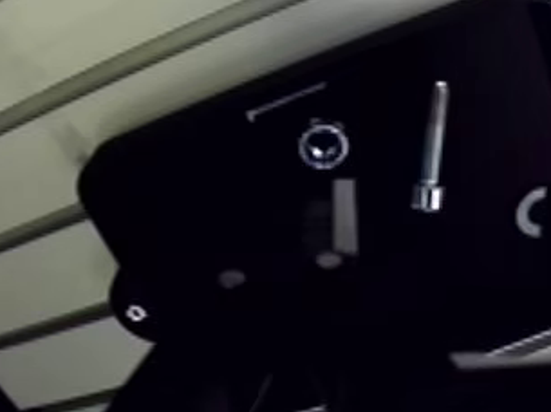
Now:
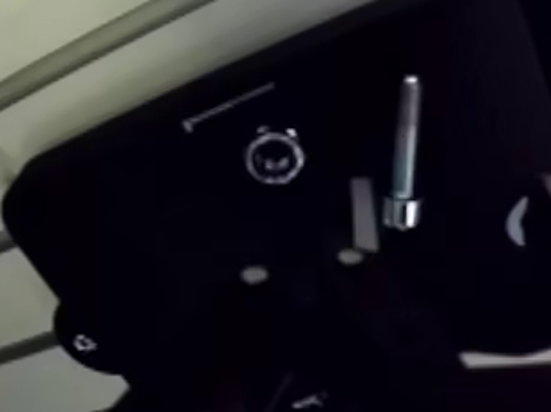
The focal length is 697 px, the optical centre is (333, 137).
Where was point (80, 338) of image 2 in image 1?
[133, 309]
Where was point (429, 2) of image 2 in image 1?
[458, 20]
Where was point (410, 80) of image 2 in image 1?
[440, 85]
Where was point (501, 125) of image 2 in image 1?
[514, 126]
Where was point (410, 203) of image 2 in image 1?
[435, 189]
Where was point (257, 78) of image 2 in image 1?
[313, 77]
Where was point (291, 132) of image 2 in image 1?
[339, 125]
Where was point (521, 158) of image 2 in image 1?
[530, 156]
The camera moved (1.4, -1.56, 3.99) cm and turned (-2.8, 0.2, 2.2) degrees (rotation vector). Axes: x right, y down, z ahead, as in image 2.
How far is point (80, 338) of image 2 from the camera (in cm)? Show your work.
Same point in image 1: (133, 309)
Lens distortion: too large to triangulate
Depth by eye: about 25.5 cm
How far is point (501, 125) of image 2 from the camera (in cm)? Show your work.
Same point in image 1: (514, 126)
Lens distortion: small
Corrected for the turn = (514, 126) rotated by (2.8, -0.2, -2.2) degrees = (511, 85)
Shift in y = 85 - 125 = -40 px
Pixels from centre = 85 - 137 = -52 px
Depth = (focal length * move down - pixels from centre * move ahead) / shift = (697 * (-1.56) - (-52) * 3.99) / (-40) = (-1087.32 - (-207.48)) / (-40) = -879.84 / (-40) = 22.0 cm
